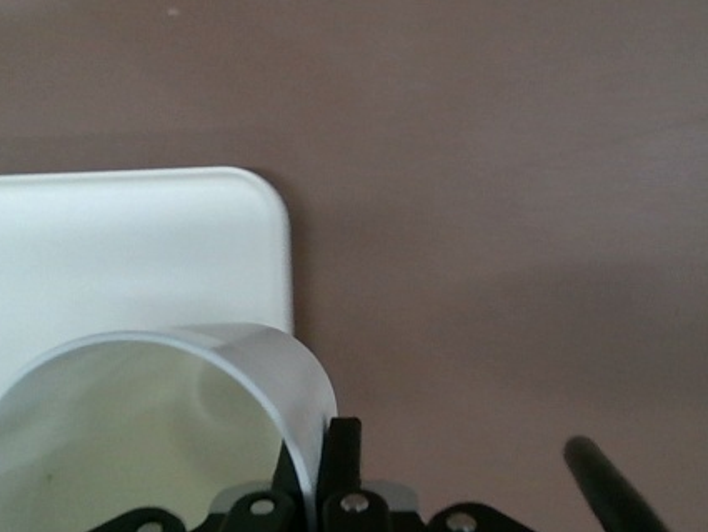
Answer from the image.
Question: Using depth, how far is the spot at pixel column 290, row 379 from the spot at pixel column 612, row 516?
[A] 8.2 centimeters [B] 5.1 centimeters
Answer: [A] 8.2 centimeters

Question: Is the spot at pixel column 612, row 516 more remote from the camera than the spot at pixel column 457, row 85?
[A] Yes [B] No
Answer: [B] No

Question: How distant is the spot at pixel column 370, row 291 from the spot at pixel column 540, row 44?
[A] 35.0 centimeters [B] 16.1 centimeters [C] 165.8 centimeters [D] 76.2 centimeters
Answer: [B] 16.1 centimeters

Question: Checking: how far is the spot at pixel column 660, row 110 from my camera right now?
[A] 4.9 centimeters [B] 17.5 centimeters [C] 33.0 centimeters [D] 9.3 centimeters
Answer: [C] 33.0 centimeters

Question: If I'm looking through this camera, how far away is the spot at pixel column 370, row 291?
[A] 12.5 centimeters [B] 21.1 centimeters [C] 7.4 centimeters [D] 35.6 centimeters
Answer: [D] 35.6 centimeters

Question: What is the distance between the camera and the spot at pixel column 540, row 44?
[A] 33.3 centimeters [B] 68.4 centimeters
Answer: [A] 33.3 centimeters

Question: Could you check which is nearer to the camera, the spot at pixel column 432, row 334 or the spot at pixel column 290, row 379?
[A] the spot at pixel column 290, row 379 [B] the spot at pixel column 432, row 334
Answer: [A] the spot at pixel column 290, row 379

